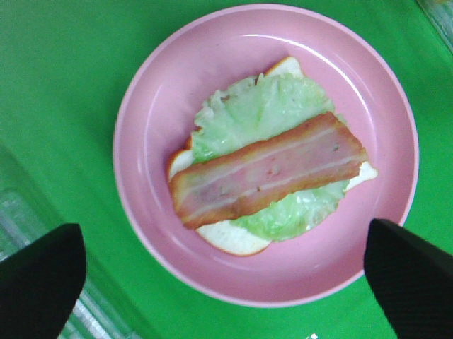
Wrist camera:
**How far does the hand need to go straight ahead to be even with the bacon strip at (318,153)?
1: 7.5 centimetres 2: 12.0 centimetres 3: 19.3 centimetres**
2

**Homework: in the wrist camera image, how far above or below the gripper axis is the plate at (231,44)?
1: up 5.8 centimetres 2: down 5.8 centimetres**
1

**Tell me whether the bacon strip is left or right of the end effector.
1: left 2: right**
2

**Estimate the left/right move needed to align the gripper with the plate. (in centimetres)**
right 0.7 centimetres

**If we only count the gripper's forward direction, how far is the plate from the fingertips?
1: 33.7 centimetres 2: 7.2 centimetres 3: 15.6 centimetres**
3

